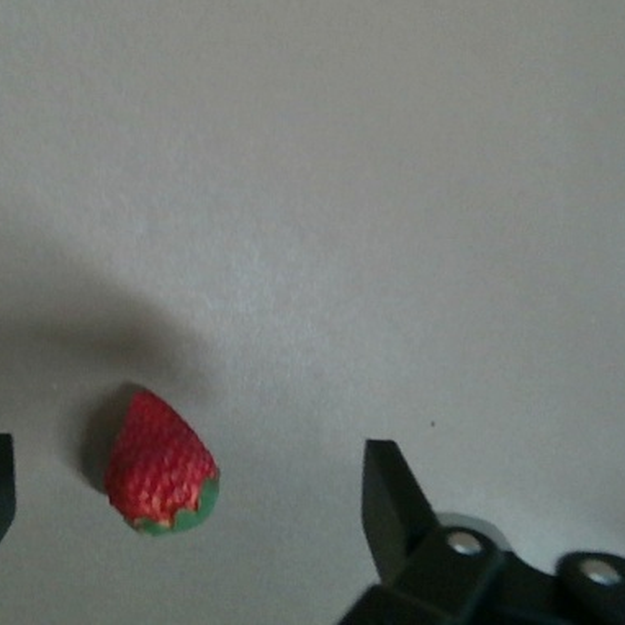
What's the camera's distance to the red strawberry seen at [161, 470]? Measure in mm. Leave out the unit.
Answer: 172
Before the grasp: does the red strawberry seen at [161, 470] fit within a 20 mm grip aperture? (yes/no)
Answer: no
